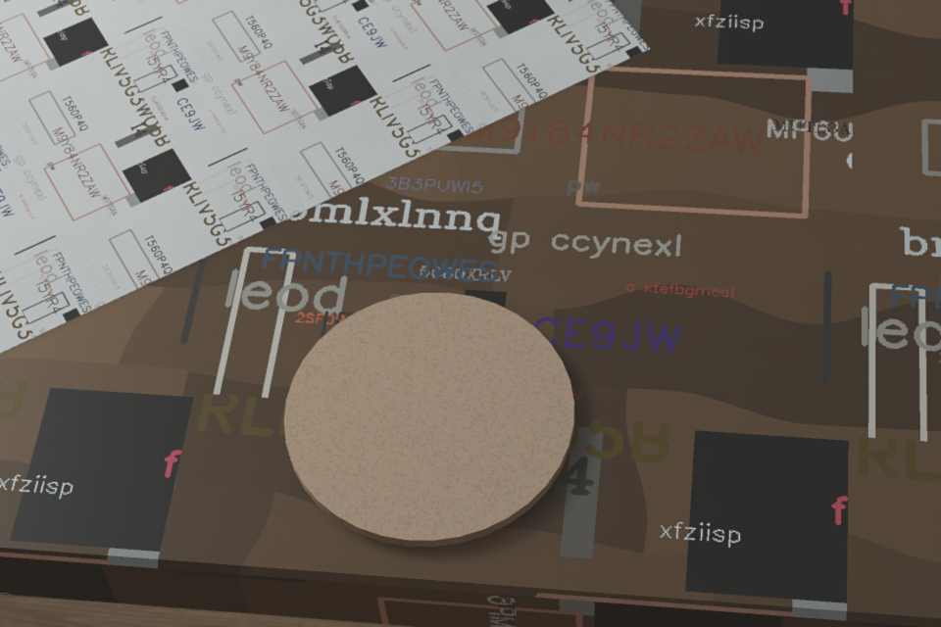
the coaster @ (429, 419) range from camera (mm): 623
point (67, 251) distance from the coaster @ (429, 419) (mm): 139
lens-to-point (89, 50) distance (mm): 721
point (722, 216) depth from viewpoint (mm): 665
